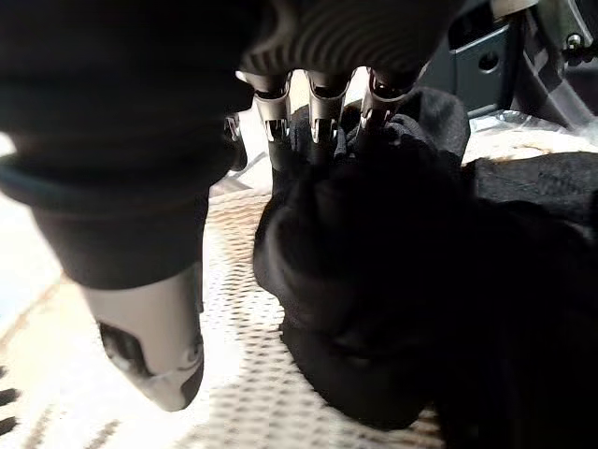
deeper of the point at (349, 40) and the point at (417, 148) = The point at (417, 148)
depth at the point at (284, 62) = 7.2 cm
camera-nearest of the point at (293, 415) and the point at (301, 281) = The point at (301, 281)
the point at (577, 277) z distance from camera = 10.3 cm
